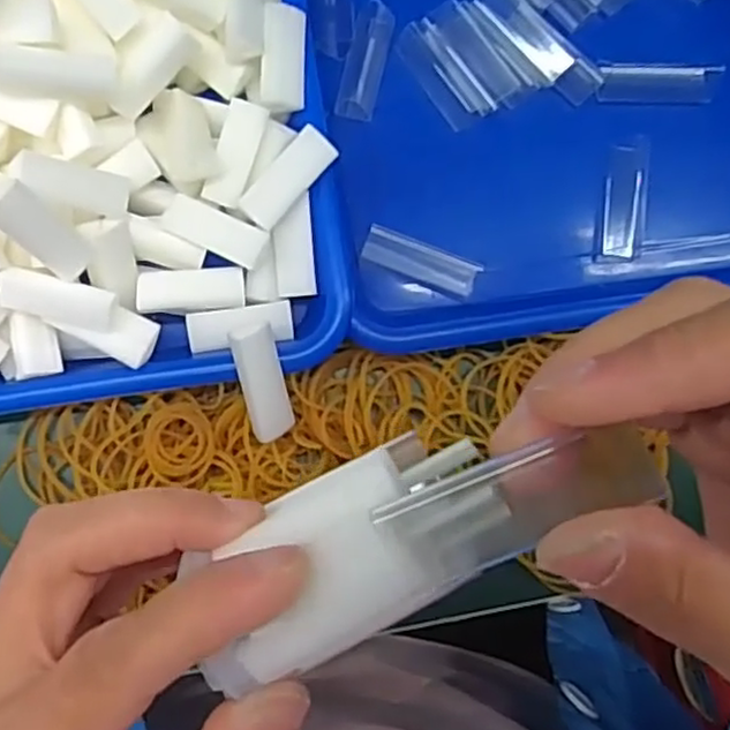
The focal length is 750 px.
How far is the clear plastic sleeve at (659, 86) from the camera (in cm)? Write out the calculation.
Endpoints: (598, 84), (718, 84)
Real size: about 5.8 cm
Size in pixels = 718 - 598 = 120 px
Depth = focal length * real size / size in pixels = 750 * 5.8 / 120 = 36.2 cm
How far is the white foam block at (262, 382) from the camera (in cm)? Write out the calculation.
Endpoints: (247, 326), (276, 440)
Real size: about 4.8 cm
Size in pixels = sqrt((276 - 247)^2 + (440 - 326)^2) = 118 px
Depth = focal length * real size / size in pixels = 750 * 4.8 / 118 = 30.5 cm
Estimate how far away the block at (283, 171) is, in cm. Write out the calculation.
Endpoints: (325, 136), (250, 221)
Real size: about 4.8 cm
Size in pixels = sqrt((325 - 250)^2 + (221 - 136)^2) = 113 px
Depth = focal length * real size / size in pixels = 750 * 4.8 / 113 = 31.9 cm
